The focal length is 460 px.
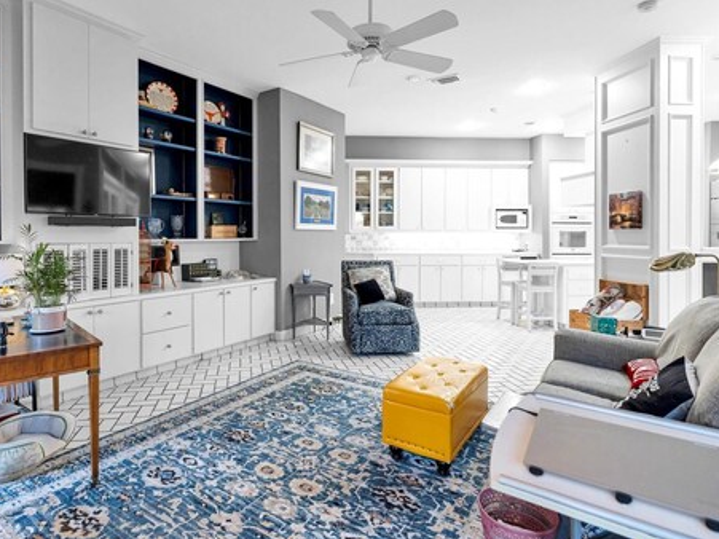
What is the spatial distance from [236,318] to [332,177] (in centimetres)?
240

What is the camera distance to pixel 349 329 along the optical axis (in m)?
4.89

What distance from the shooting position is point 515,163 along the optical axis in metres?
8.36

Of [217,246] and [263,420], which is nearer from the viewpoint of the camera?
[263,420]

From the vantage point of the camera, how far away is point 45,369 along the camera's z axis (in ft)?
6.43

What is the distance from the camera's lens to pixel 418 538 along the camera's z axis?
188 cm

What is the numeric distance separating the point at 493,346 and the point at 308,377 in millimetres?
2478

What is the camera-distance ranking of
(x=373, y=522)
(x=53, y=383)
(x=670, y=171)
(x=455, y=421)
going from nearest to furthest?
(x=373, y=522) < (x=455, y=421) < (x=53, y=383) < (x=670, y=171)

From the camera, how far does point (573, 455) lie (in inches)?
47.2

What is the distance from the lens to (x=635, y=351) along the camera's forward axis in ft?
9.57

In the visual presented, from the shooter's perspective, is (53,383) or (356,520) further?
(53,383)

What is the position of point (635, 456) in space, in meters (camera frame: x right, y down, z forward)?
(0.68, 0.47, 1.21)

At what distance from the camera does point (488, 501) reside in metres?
1.81

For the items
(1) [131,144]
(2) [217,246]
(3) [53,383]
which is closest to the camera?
(3) [53,383]

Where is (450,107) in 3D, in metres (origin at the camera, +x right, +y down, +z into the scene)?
(1.20, -2.19, 6.50)

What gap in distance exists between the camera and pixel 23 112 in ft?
10.0

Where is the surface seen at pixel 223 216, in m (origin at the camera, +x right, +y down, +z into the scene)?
(-1.64, -0.63, 5.37)

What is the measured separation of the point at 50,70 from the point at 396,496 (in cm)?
364

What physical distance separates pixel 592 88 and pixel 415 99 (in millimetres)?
2012

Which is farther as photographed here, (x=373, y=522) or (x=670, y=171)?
(x=670, y=171)

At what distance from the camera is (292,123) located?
5460mm

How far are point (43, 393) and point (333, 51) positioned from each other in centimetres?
376

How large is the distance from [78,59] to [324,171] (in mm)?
3121
